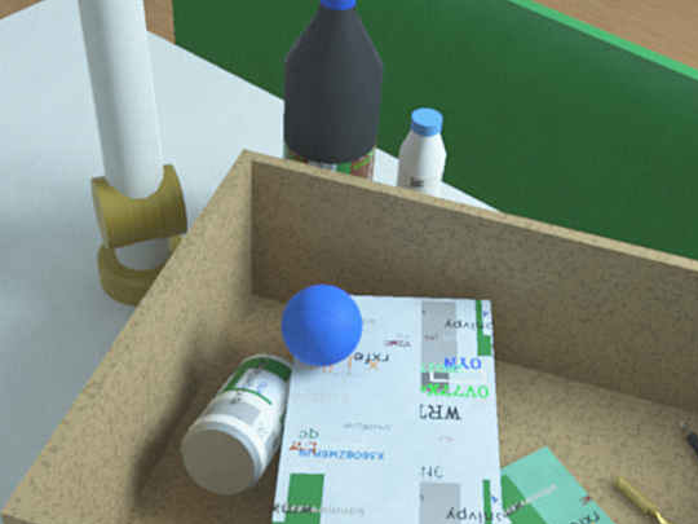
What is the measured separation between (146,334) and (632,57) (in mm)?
687

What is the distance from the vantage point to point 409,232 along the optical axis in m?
0.919

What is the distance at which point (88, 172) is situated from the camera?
3.813ft

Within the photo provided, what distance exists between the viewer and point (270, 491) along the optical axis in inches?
34.14

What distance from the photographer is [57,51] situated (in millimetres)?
1336

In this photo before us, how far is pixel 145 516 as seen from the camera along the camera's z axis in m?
0.843

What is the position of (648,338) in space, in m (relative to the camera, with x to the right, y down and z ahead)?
(0.265, 0.068, 0.913)

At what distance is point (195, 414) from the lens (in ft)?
3.022

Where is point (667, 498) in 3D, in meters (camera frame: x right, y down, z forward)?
(0.274, 0.203, 0.883)

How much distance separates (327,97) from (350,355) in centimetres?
22.2

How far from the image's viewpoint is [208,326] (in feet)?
3.031

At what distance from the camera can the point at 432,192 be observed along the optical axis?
107.0 cm

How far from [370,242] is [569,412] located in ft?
0.787

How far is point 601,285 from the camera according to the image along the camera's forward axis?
891mm

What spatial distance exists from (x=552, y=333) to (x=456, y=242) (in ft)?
0.419

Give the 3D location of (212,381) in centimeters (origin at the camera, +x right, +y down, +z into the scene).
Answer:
(-12.4, 10.8, 95.0)
